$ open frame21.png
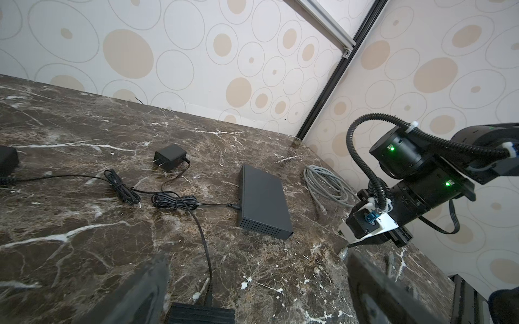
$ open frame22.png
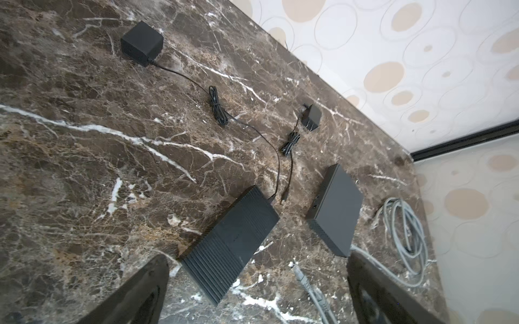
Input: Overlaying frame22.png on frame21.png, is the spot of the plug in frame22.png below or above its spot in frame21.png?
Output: above
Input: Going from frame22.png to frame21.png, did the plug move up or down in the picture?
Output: down
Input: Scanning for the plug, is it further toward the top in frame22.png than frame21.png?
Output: yes
